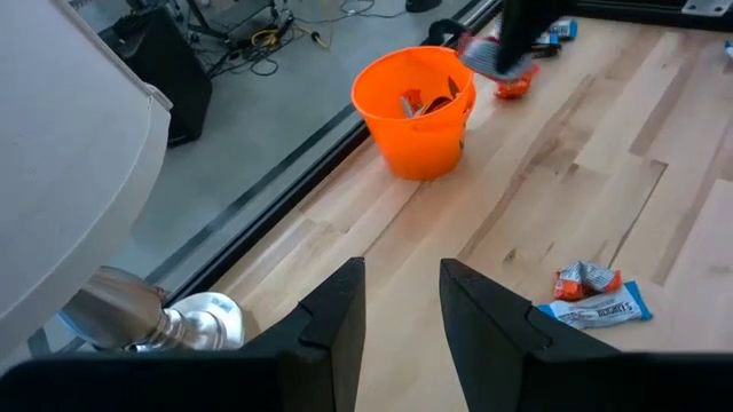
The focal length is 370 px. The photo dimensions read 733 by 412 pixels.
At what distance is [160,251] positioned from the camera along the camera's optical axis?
179.6 centimetres

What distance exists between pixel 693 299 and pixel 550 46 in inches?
16.59

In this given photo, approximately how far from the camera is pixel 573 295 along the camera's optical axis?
0.337m

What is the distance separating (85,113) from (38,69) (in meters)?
0.023

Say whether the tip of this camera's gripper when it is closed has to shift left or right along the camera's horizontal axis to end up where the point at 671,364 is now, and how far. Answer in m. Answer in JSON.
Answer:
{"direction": "right", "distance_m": 0.019}

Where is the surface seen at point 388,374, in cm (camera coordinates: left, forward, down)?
(-1.8, 35.1, 15.7)

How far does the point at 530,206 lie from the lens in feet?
1.397

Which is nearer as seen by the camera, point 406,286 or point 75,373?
point 75,373

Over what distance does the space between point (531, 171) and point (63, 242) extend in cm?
45.0

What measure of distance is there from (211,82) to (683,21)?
2748mm

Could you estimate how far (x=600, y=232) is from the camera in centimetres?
38.5

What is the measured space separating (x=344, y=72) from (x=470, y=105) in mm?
2070

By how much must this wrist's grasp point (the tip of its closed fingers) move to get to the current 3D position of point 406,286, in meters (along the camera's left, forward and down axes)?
(-0.029, 0.293, 0.065)

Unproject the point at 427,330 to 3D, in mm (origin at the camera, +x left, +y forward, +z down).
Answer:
(-58, 368, 120)

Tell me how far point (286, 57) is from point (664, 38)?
8.139 feet

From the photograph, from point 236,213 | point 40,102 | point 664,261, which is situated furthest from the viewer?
point 236,213

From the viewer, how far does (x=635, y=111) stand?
47.3 cm

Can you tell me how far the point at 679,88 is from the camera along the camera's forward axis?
477 millimetres

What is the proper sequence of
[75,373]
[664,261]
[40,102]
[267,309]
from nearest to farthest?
1. [75,373]
2. [40,102]
3. [664,261]
4. [267,309]

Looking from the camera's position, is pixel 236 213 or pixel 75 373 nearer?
pixel 75 373

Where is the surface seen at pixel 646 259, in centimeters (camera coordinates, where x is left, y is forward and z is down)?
(-26.9, 35.7, 4.8)

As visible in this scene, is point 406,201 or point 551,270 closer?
point 551,270

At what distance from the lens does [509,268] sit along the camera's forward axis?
38.6 centimetres

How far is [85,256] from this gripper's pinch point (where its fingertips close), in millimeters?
147

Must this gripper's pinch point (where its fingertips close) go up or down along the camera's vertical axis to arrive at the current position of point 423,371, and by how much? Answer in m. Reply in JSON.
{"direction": "down", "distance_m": 0.132}

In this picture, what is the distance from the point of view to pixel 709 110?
0.446 metres

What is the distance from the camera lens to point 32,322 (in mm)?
152
